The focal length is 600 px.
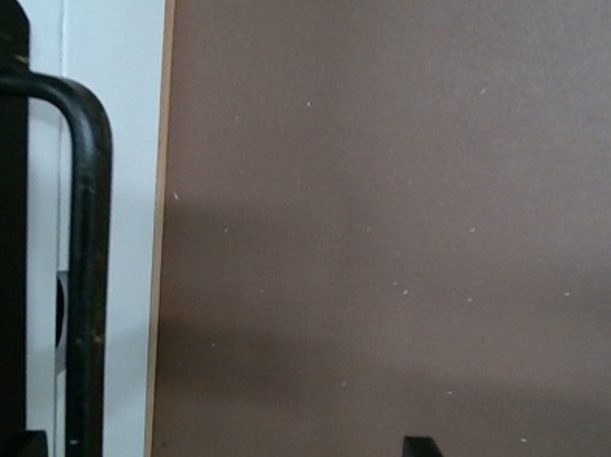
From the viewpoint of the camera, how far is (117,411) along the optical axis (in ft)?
0.94

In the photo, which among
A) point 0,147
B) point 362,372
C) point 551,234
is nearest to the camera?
point 0,147

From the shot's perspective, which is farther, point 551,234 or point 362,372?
point 362,372

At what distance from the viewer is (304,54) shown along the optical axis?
30.6 centimetres

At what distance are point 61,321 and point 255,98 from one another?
153mm

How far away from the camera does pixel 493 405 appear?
31.9 cm

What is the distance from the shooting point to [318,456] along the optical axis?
334 millimetres

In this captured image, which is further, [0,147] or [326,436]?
[326,436]

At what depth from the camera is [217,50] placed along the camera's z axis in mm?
309

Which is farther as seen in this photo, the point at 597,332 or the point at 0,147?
the point at 597,332

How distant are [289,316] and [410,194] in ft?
0.30

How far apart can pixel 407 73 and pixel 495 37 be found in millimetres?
44

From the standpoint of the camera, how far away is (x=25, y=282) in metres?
0.19

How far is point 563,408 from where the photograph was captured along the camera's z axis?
12.40 inches

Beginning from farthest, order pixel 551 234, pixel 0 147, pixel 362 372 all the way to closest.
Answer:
pixel 362 372, pixel 551 234, pixel 0 147

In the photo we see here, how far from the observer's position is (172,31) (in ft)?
1.02

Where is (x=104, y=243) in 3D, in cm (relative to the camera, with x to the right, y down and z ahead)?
(-5.7, 0.4, 16.6)

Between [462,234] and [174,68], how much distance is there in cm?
17.1

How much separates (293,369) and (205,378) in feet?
0.17

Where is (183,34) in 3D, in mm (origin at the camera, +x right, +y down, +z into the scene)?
(-63, -100, 310)

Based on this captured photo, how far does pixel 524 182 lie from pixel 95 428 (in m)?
0.23

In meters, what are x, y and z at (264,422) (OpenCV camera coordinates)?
(-0.023, 0.109, 0.335)

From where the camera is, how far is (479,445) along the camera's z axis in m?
0.32
